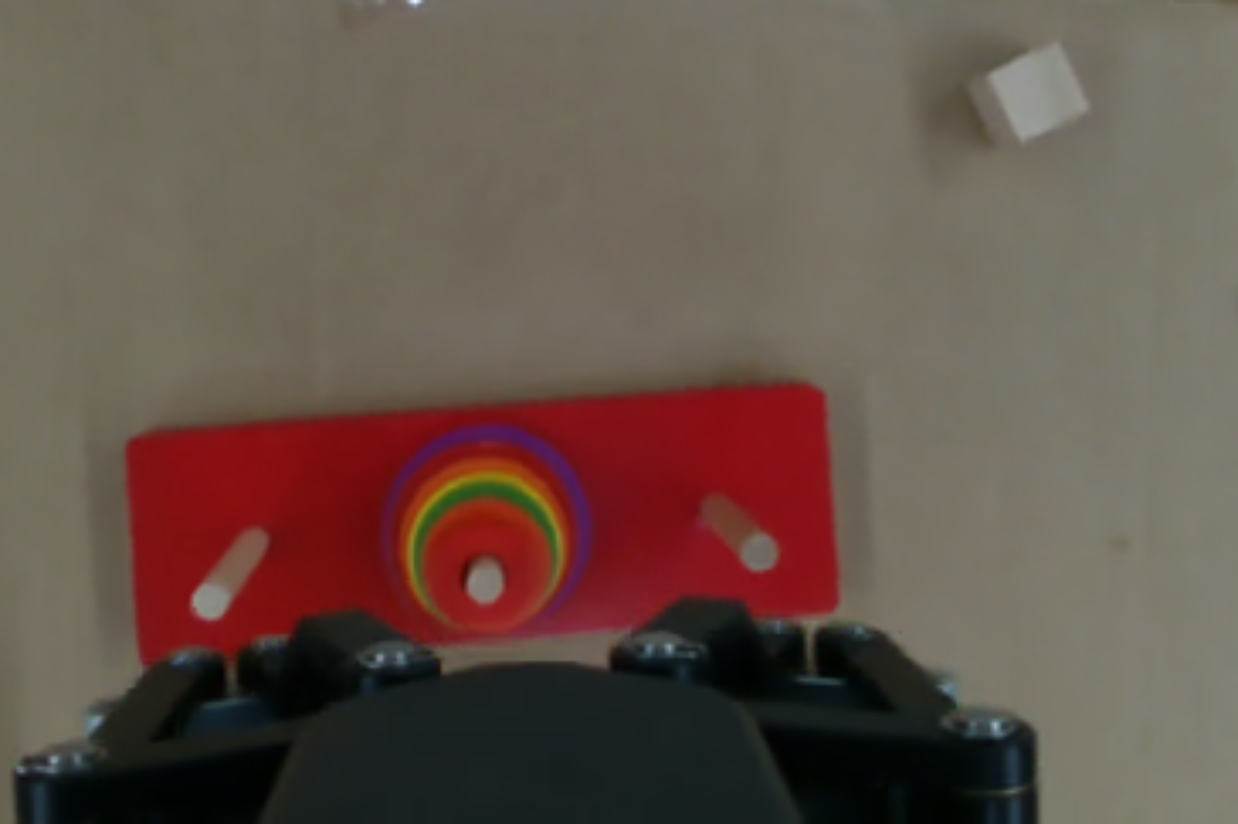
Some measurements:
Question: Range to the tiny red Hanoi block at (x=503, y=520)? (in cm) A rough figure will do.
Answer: approx. 35 cm

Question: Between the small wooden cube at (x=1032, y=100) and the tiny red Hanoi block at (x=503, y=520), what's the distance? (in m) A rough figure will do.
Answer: approx. 0.17 m

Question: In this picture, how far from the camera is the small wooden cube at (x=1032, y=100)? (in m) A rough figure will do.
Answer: approx. 0.39 m

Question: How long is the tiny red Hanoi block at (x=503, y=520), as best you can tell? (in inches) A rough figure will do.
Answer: approx. 7 in

